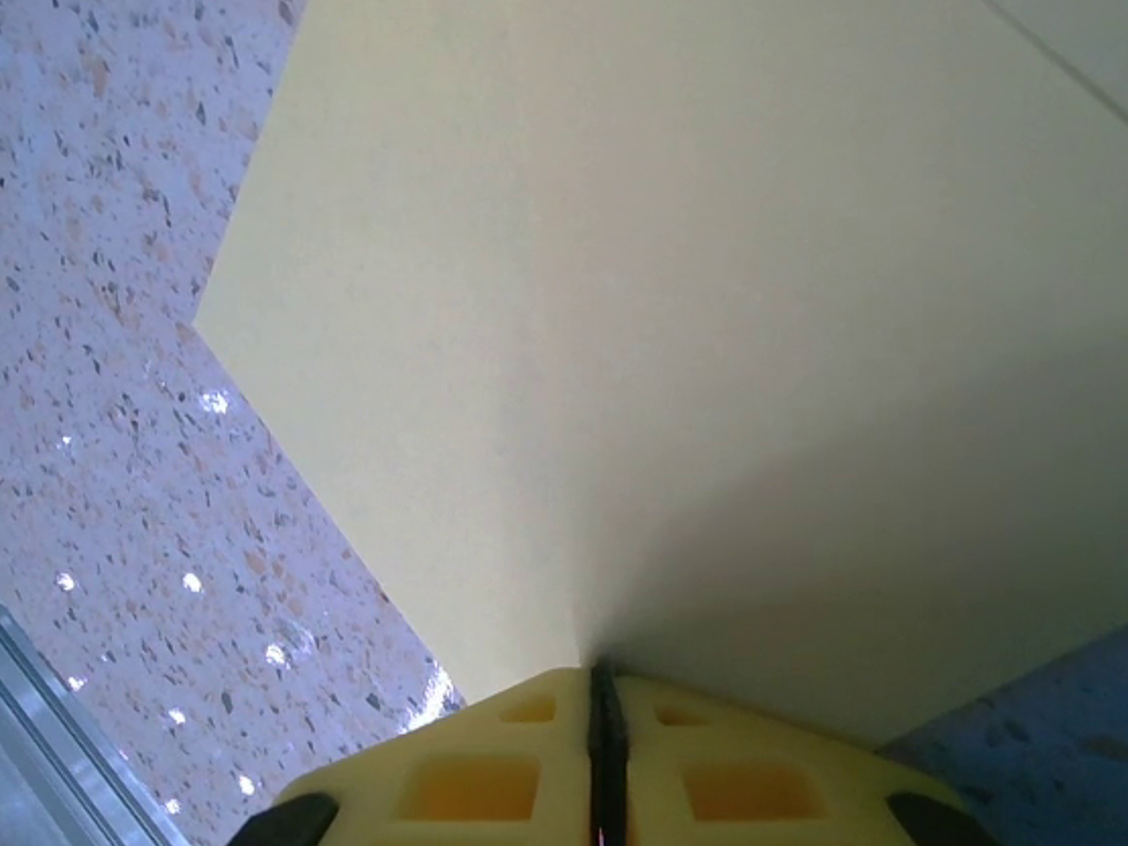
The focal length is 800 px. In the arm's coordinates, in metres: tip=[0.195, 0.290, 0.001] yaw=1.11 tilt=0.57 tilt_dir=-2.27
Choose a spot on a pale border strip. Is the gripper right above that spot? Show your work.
Pale border strip: at (19, 755)
Where the gripper would land: (612, 712)
Error right in the picture ~ -0.218 m
Error up in the picture ~ -0.114 m
Picture right, in the arm's axes = (cos(yaw), sin(yaw)) = (cos(1.11), sin(1.11)) = (0.445, 0.896)
Picture up, in the arm's axes = (-sin(yaw), cos(yaw)) = (-0.896, 0.445)
Move = error right * picture right + error up * picture up = -0.218 * (0.445, 0.896) + (-0.114) * (-0.896, 0.445) = (0.005, -0.246) m
Goal = tip + move = (0.195, 0.290) + (0.005, -0.246) = (0.200, 0.044) m
Distance to move = sqrt(0.005**2 + (-0.246)**2) = 0.246 m
Lined up (within 0.02 m)? 0.246 >= 0.02, so no
